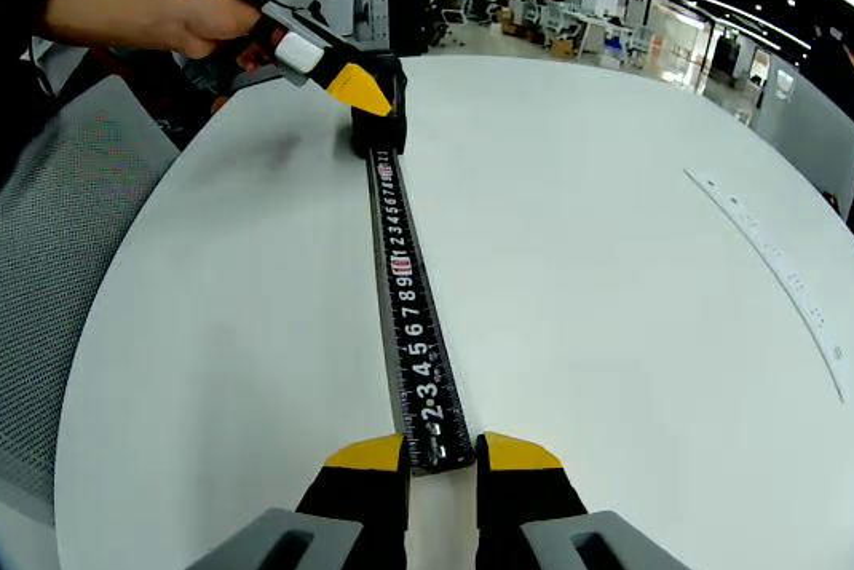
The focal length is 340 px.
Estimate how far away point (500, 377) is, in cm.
14.6
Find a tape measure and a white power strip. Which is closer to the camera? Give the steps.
Tape measure: pixel (425, 391), depth ≈ 12.7 cm
White power strip: pixel (725, 200), depth ≈ 26.4 cm
Compare the depths: 12.7 < 26.4
Answer: tape measure
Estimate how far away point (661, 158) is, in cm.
30.3
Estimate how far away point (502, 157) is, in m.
0.274
